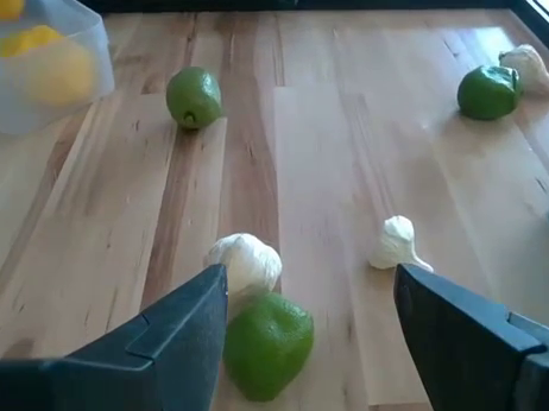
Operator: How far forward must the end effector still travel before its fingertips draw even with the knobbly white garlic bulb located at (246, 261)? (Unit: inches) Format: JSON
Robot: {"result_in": 3.7}
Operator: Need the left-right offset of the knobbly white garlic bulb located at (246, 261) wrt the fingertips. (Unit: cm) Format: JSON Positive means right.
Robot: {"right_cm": -3.1}
